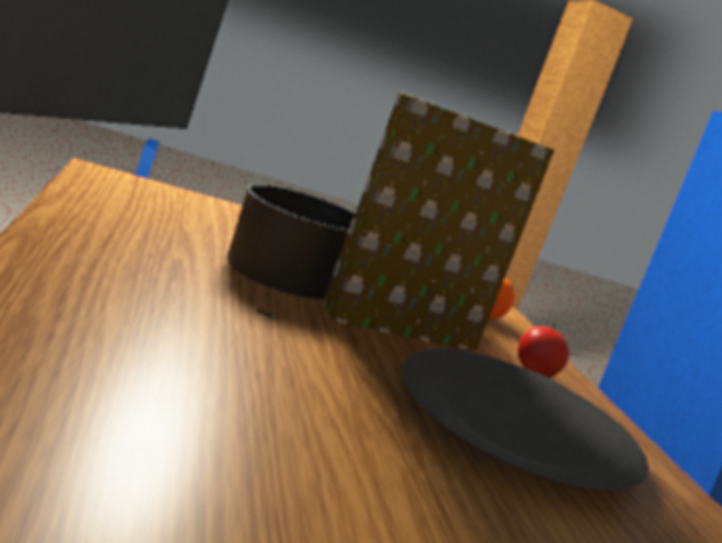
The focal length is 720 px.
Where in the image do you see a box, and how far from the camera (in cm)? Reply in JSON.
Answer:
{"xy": [437, 226], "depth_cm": 85.4}

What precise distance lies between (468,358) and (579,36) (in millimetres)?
2185

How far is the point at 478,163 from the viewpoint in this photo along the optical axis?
33.06 inches

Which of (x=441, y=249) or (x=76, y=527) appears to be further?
(x=441, y=249)

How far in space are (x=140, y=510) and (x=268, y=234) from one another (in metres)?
0.474

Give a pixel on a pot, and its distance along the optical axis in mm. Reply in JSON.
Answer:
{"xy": [289, 241], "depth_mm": 887}

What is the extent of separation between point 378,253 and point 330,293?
3.41 inches

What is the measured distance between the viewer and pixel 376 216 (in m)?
0.831

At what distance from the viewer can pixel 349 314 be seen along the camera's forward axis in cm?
86.6

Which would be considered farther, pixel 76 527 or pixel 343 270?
pixel 343 270

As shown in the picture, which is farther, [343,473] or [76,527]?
[343,473]

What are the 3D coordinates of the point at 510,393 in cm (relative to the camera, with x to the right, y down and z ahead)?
(16.9, 13.8, 81.4)

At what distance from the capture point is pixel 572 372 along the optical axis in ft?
3.207

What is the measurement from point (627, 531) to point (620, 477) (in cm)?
7.0

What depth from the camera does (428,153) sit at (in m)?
0.820

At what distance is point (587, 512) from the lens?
617mm

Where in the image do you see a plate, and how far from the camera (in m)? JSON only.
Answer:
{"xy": [524, 418], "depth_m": 0.759}

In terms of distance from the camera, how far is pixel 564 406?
2.673 ft

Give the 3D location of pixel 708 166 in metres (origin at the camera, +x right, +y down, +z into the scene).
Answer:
(1.276, -0.383, 2.491)

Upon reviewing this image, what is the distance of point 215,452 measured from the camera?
536 mm
